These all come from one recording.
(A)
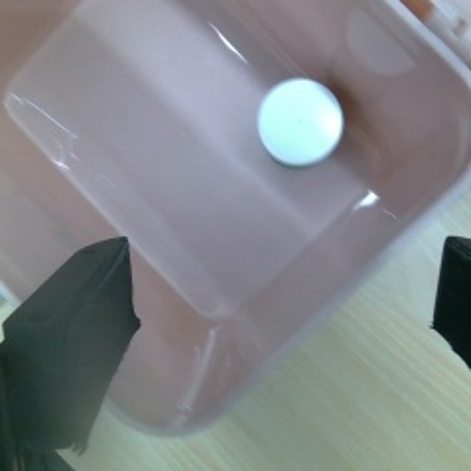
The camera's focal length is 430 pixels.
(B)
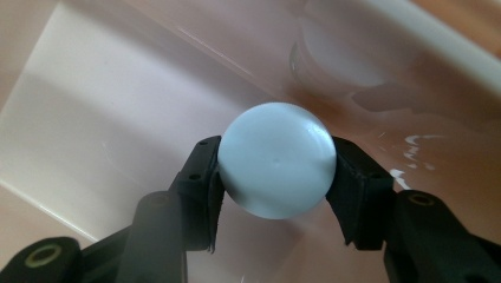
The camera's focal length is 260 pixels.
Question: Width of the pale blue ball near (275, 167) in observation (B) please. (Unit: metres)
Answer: approximately 0.039 metres

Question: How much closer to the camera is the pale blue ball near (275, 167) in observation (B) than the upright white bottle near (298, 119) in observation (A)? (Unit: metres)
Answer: 0.117 metres

